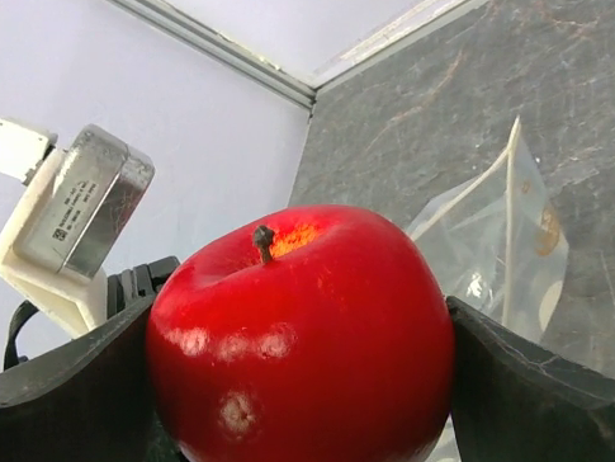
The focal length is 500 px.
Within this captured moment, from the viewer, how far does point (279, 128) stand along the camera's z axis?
932 mm

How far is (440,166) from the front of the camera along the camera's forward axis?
0.55m

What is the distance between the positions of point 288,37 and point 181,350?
0.80m

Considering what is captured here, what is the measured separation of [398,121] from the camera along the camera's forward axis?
64.4 centimetres

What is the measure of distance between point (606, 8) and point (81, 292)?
1.602ft

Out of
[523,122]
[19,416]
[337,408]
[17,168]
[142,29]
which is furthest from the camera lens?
[142,29]

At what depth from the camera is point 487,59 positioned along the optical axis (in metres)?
0.54

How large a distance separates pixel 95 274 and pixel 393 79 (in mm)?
616

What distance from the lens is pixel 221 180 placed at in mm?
864

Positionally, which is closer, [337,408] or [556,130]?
[337,408]

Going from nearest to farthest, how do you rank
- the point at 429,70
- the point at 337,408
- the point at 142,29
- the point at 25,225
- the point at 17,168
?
the point at 337,408 < the point at 25,225 < the point at 17,168 < the point at 429,70 < the point at 142,29

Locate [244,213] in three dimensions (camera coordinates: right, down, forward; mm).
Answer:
(-113, -30, 884)

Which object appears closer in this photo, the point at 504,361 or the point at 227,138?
the point at 504,361

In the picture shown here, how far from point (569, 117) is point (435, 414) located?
402 millimetres

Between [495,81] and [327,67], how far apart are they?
40.6cm

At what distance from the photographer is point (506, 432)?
0.316ft

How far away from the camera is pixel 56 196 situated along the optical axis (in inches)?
5.42

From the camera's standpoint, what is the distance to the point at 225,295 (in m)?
0.11

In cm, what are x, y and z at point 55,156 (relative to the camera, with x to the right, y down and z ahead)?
(-7.1, -2.1, 14.0)

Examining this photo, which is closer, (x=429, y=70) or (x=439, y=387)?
(x=439, y=387)

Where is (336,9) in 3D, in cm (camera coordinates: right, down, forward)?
(4.3, -32.5, 73.5)

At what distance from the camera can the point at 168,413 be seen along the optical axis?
11.0cm

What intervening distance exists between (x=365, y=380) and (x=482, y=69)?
526 mm
